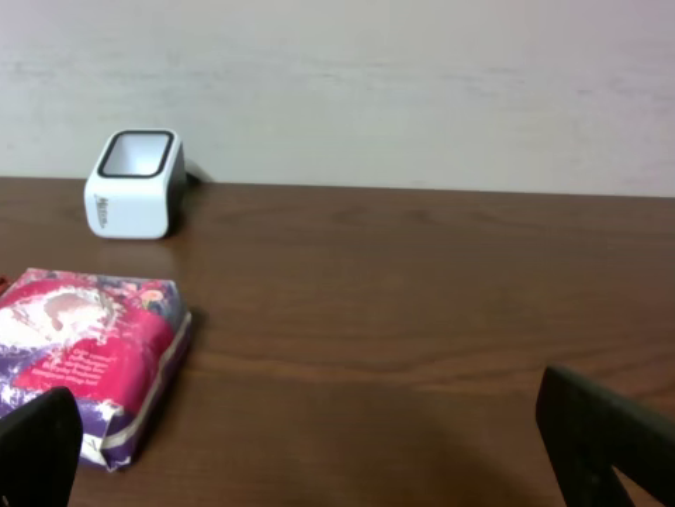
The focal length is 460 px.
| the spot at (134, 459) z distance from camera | 0.259 meters |
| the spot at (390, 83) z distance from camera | 0.549 meters |
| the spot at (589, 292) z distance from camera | 0.430 meters |
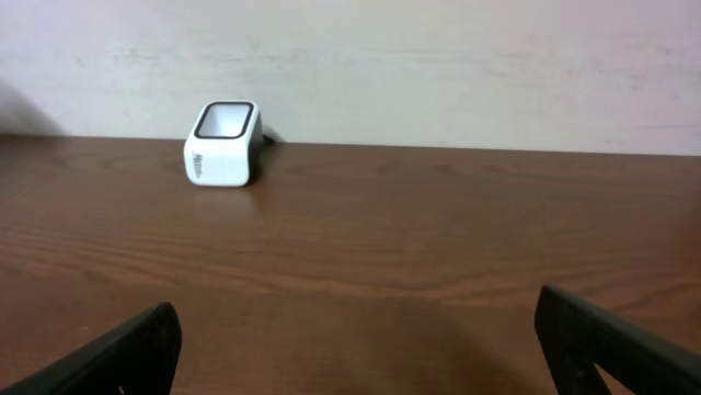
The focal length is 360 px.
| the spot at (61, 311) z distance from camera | 0.308 meters |
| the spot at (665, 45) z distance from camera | 0.498 meters |
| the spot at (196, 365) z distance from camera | 0.264 meters |
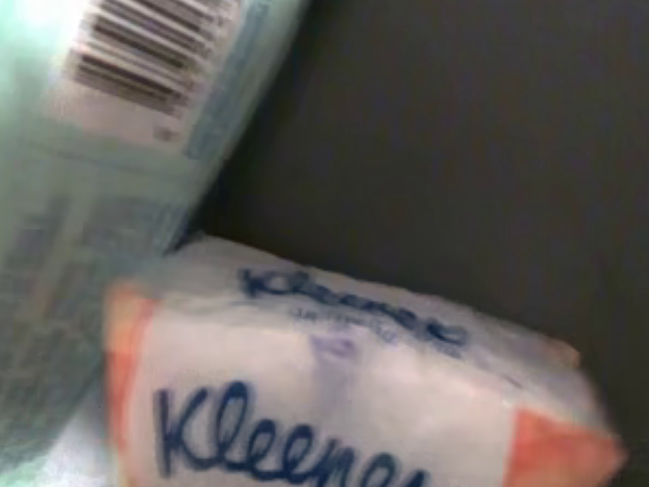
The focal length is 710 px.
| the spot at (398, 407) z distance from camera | 0.062 meters |
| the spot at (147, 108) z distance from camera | 0.066 meters |
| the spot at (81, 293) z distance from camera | 0.072 meters |
